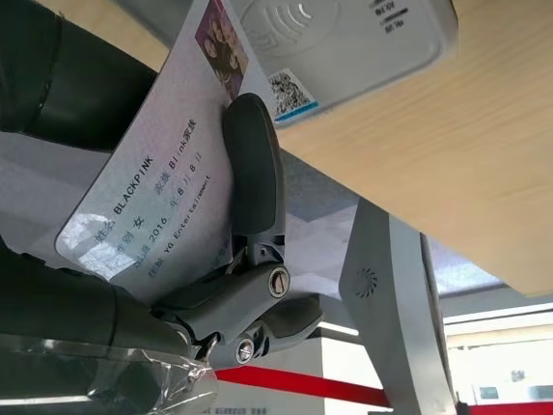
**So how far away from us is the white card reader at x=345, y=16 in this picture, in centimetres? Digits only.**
13.3

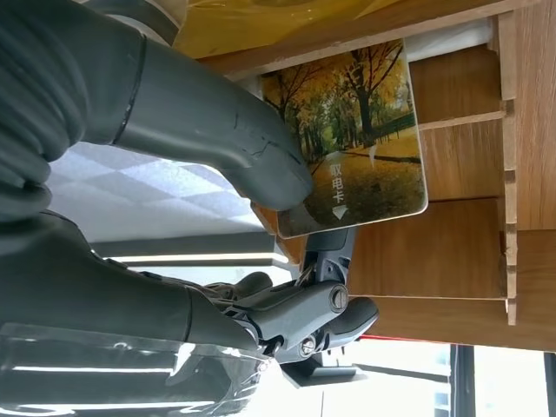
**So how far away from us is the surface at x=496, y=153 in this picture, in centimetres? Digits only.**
16.2

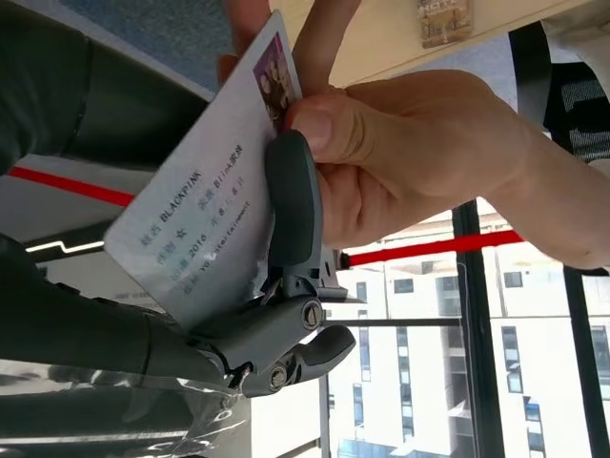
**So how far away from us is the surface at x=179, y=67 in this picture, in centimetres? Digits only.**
166.1

